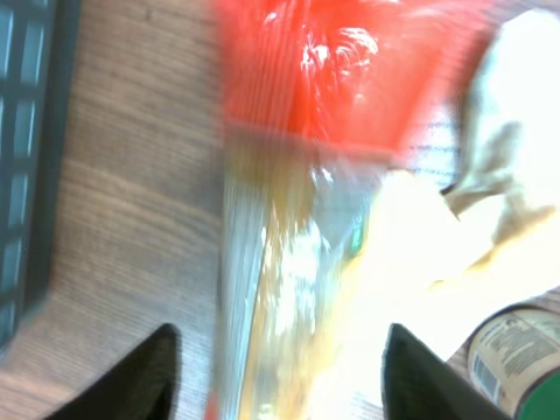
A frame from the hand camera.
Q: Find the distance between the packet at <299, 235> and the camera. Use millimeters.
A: 222mm.
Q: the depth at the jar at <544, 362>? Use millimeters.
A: 181mm.
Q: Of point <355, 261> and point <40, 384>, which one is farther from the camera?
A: Point <40, 384>.
